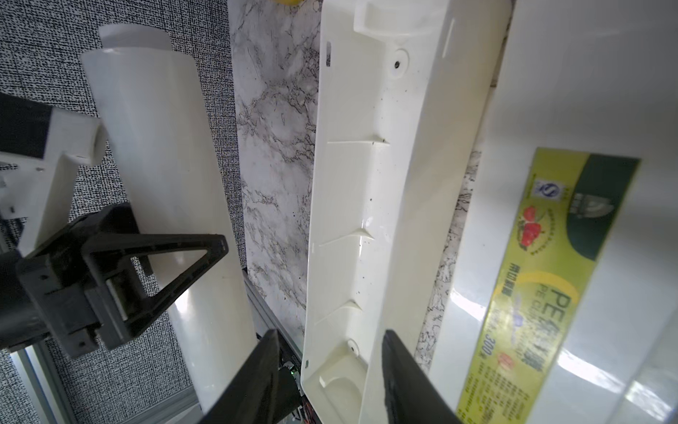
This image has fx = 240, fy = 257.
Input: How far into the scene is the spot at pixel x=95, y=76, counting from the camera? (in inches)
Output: 5.8 inches
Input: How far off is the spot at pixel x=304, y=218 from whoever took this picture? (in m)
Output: 0.349 metres
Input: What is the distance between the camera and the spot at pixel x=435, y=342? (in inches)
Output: 8.1 inches
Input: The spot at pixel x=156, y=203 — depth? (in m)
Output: 0.170 metres
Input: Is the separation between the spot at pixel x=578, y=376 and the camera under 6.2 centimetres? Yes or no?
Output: no
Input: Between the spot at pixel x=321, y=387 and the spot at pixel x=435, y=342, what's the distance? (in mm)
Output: 145 millimetres
